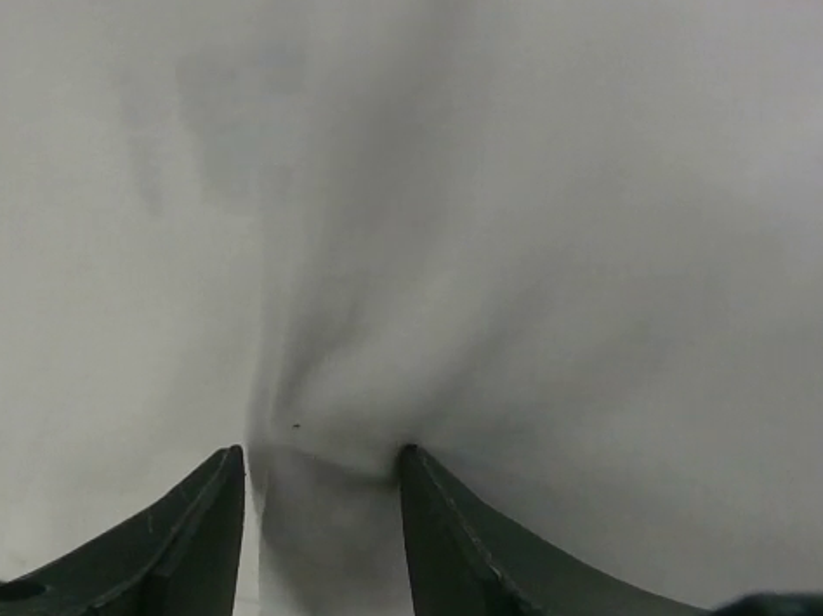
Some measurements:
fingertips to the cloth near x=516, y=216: 65mm
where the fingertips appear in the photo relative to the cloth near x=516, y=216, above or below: below
